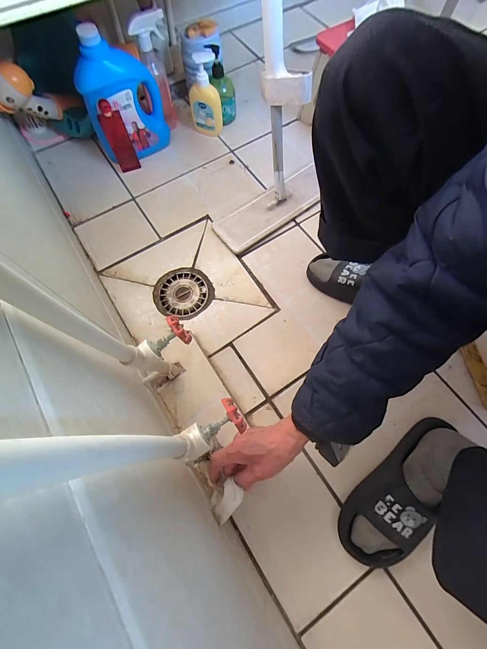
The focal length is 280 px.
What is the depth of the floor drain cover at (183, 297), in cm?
64.0
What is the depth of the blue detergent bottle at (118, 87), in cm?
65.1
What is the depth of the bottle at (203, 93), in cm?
72.7
